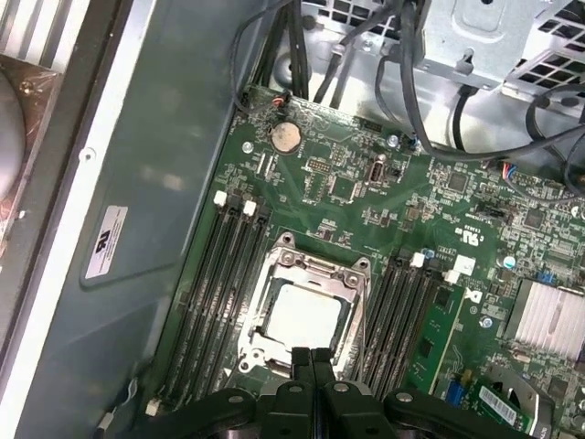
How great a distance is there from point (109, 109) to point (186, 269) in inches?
6.42

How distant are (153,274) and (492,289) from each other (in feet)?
0.727

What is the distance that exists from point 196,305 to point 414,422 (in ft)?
0.599

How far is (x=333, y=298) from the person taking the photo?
9.62 inches

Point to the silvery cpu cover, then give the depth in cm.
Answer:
(315, 265), 24.6 cm

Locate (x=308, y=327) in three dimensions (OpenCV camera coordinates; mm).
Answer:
(12, 70, 244)

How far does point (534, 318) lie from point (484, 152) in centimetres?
11.9

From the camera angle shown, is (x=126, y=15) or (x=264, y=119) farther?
(x=264, y=119)

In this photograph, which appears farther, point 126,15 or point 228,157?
point 228,157

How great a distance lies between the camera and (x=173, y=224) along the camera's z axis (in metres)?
0.213

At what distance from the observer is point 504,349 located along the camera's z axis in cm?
24.8

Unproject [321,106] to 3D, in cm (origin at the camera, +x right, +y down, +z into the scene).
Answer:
(2.2, -8.2, 25.3)

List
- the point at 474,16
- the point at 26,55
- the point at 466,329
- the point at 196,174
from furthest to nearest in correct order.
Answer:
1. the point at 26,55
2. the point at 466,329
3. the point at 196,174
4. the point at 474,16

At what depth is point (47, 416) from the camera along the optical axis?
0.144 meters

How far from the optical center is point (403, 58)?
0.609 ft

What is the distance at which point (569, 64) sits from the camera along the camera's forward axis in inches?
8.76

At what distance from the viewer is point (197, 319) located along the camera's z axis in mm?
250

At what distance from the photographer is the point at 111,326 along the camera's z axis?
6.97 inches
